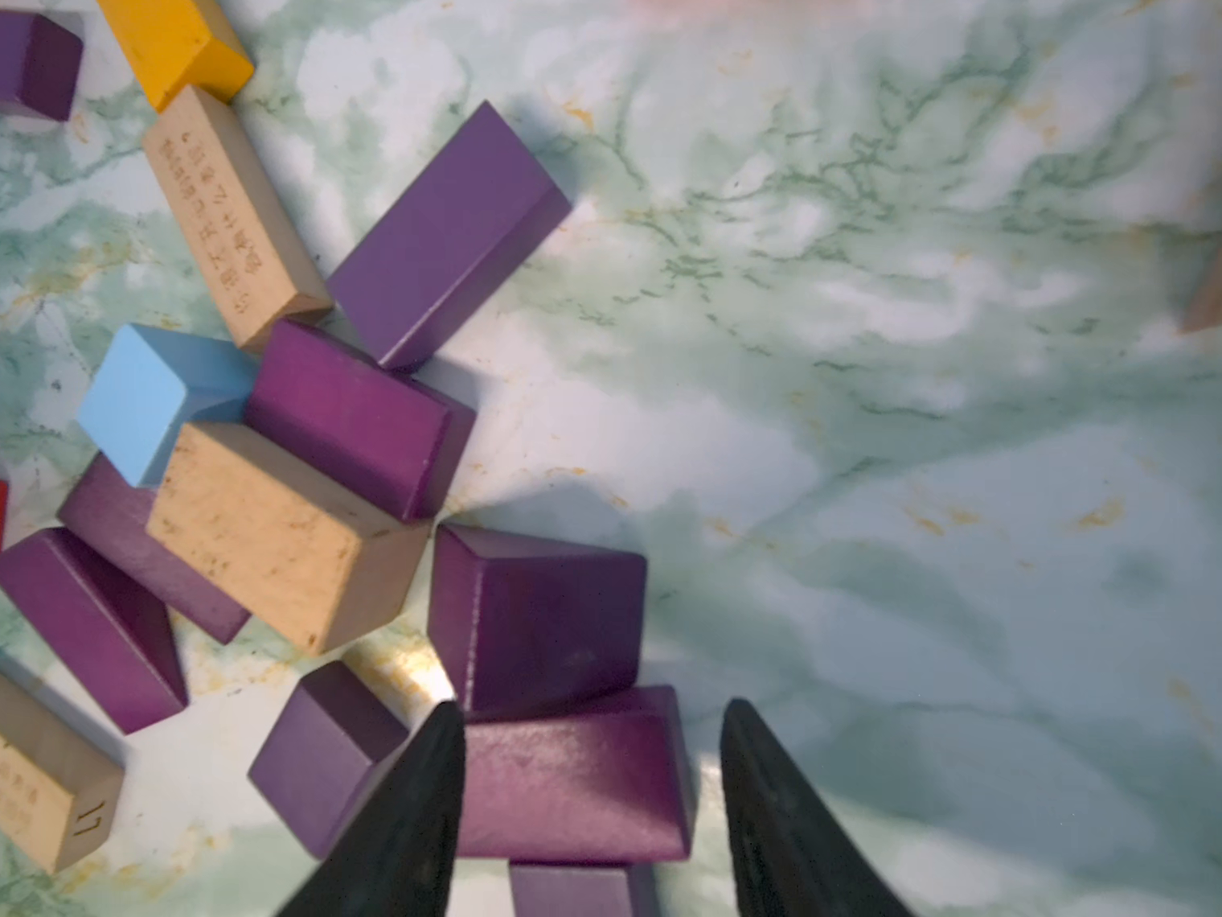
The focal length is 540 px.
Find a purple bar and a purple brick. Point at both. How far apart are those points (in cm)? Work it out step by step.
Purple bar: at (362, 422), depth ~ 13.5 cm
Purple brick: at (480, 207), depth ~ 13.0 cm
Difference across the image ~ 5.7 cm
Depth difference = 13.5 - 13.0 = 0.5 cm
Straight-line distance = sqrt(difference across the image**2 + depth difference**2) = sqrt(5.7**2 + 0.5**2) = 5.7 cm
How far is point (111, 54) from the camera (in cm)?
18.6
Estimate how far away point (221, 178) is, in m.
0.152
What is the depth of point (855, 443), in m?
0.117
